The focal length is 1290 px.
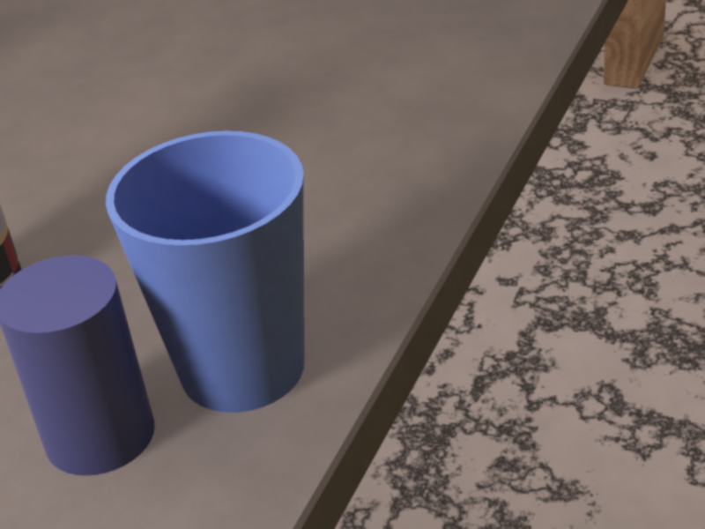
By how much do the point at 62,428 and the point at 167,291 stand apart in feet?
0.22

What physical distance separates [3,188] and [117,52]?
144mm

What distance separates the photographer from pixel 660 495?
1.34 metres

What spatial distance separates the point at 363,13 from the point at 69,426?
15.20 inches

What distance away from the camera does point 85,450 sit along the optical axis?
1.629ft

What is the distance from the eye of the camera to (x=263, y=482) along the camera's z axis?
493 millimetres

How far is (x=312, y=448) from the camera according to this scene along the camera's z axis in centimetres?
50.4

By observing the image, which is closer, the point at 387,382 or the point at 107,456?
the point at 107,456

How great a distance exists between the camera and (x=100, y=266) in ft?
1.60

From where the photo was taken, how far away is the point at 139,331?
1.875 ft

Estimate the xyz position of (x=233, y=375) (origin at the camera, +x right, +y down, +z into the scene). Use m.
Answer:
(-0.047, 0.043, 0.508)

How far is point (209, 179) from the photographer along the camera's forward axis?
1.720 feet

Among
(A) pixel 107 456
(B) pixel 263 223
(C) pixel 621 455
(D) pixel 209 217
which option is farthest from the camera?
(C) pixel 621 455

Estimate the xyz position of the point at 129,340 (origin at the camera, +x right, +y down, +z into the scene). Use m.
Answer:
(-0.085, 0.029, 0.491)

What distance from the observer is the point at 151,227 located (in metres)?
0.52

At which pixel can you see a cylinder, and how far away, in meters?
(77, 363), 0.470 meters

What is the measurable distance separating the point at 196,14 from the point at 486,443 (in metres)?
0.74
